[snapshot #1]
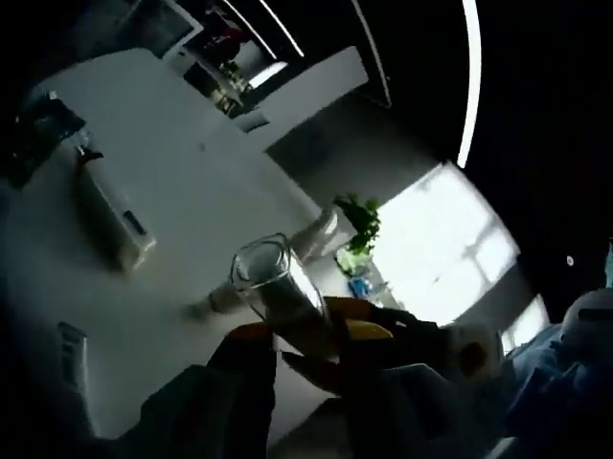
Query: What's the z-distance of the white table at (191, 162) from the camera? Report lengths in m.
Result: 0.36
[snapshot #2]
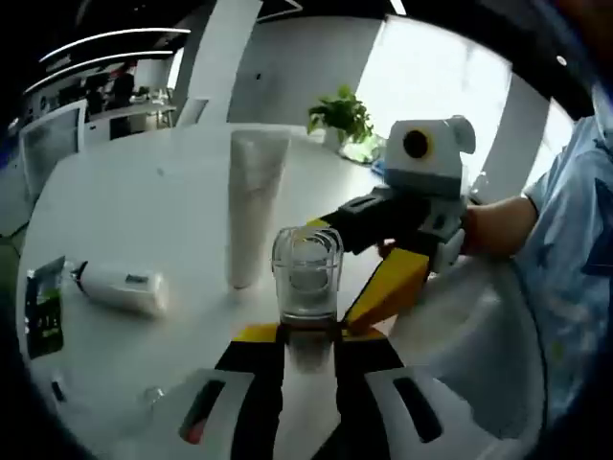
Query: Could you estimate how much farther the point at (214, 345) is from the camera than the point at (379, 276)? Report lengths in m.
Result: 0.07
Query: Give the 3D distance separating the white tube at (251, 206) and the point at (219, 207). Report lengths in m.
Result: 0.24
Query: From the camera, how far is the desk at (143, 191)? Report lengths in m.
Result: 0.32
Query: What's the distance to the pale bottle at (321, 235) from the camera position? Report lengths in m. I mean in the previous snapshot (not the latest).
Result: 0.15
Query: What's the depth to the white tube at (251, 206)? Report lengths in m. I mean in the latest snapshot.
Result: 0.15
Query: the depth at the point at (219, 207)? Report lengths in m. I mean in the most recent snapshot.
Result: 0.36
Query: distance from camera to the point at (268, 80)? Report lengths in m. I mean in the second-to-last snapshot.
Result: 2.59
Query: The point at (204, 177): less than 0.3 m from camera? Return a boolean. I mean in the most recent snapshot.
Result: False
